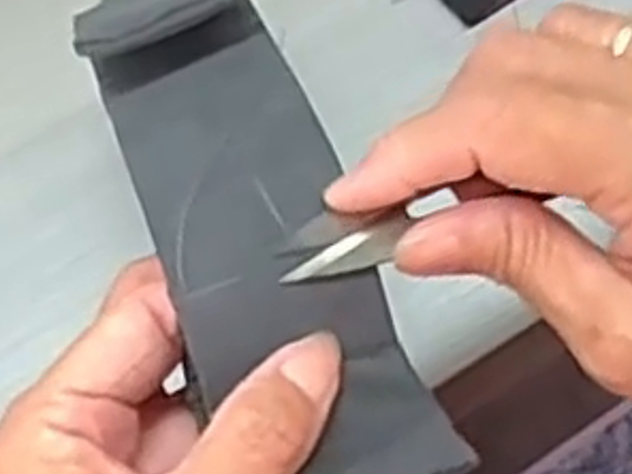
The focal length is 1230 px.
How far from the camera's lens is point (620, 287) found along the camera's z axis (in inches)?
10.07

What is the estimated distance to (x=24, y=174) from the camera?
431mm

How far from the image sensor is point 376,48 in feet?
1.373

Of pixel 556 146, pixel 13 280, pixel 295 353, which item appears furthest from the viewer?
pixel 13 280

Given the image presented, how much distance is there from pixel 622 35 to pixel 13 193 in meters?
0.233

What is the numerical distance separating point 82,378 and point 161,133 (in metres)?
0.062

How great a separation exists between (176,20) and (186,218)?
5.9cm

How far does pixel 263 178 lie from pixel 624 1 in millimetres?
197

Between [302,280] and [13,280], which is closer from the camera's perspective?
[302,280]

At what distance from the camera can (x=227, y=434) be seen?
253 millimetres

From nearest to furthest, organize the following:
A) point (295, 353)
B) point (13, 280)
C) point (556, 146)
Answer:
point (556, 146) < point (295, 353) < point (13, 280)

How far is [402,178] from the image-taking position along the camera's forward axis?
0.260 meters

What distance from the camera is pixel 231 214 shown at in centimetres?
27.4

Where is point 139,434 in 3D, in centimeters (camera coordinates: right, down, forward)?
(-4.0, 4.5, 28.5)

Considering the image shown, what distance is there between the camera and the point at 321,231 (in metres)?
0.275

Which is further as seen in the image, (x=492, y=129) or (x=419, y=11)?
(x=419, y=11)

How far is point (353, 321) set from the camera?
277 millimetres

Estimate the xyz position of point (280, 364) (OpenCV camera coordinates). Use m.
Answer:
(-0.008, 0.028, 0.268)

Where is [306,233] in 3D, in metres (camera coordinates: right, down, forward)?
(-0.002, -0.001, 0.274)

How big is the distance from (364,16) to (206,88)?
0.131 meters

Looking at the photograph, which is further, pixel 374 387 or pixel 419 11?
pixel 419 11

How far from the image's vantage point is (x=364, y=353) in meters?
0.276

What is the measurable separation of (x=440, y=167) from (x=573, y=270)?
1.46 inches
